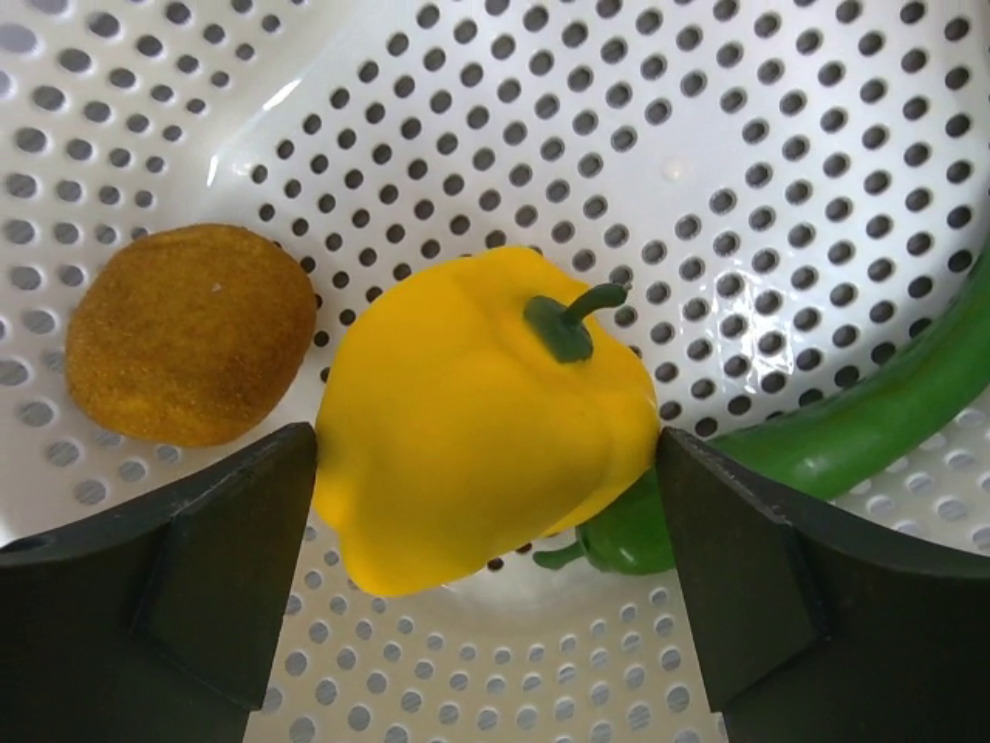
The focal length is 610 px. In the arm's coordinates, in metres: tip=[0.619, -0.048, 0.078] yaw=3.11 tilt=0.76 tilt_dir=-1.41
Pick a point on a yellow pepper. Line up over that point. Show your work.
Yellow pepper: at (481, 420)
Spot straight below the gripper: (486, 444)
Gap right in the picture ≈ 0.004 m
Gap up in the picture ≈ 0.010 m
Picture right, in the arm's axes = (cos(yaw), sin(yaw)) = (cos(3.11), sin(3.11)) = (-1.000, 0.032)
Picture up, in the arm's axes = (-sin(yaw), cos(yaw)) = (-0.032, -1.000)
Move = gap right × picture right + gap up × picture up = 0.004 × (-1.000, 0.032) + 0.010 × (-0.032, -1.000) = (-0.004, -0.010) m
New position = tip + move = (0.619, -0.048) + (-0.004, -0.010) = (0.615, -0.058) m
Distance to move = √((-0.004)² + (-0.010)²) = 0.011 m
Lined up already (within 0.02 m)? 0.011 < 0.02, so yes
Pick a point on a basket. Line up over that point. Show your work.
Basket: at (774, 155)
Spot straight below the gripper: (486, 444)
Gap right in the picture ≈ 0.075 m
Gap up in the picture ≈ 0.076 m
Picture right, in the arm's axes = (cos(yaw), sin(yaw)) = (cos(3.11), sin(3.11)) = (-1.000, 0.032)
Picture up, in the arm's axes = (-sin(yaw), cos(yaw)) = (-0.032, -1.000)
Move = gap right × picture right + gap up × picture up = 0.075 × (-1.000, 0.032) + 0.076 × (-0.032, -1.000) = (-0.077, -0.074) m
New position = tip + move = (0.619, -0.048) + (-0.077, -0.074) = (0.542, -0.122) m
Distance to move = √((-0.077)² + (-0.074)²) = 0.107 m
Lined up already (within 0.02 m)? 0.107 ≥ 0.02, so no
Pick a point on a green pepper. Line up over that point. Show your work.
Green pepper: at (867, 409)
Spot straight below the gripper: (486, 444)
Gap right in the picture ≈ 0.097 m
Gap up in the picture ≈ 0.008 m
Picture right, in the arm's axes = (cos(yaw), sin(yaw)) = (cos(3.11), sin(3.11)) = (-1.000, 0.032)
Picture up, in the arm's axes = (-sin(yaw), cos(yaw)) = (-0.032, -1.000)
Move = gap right × picture right + gap up × picture up = 0.097 × (-1.000, 0.032) + 0.008 × (-0.032, -1.000) = (-0.097, -0.005) m
New position = tip + move = (0.619, -0.048) + (-0.097, -0.005) = (0.522, -0.053) m
Distance to move = √((-0.097)² + (-0.005)²) = 0.097 m
Lined up already (within 0.02 m)? 0.097 ≥ 0.02, so no
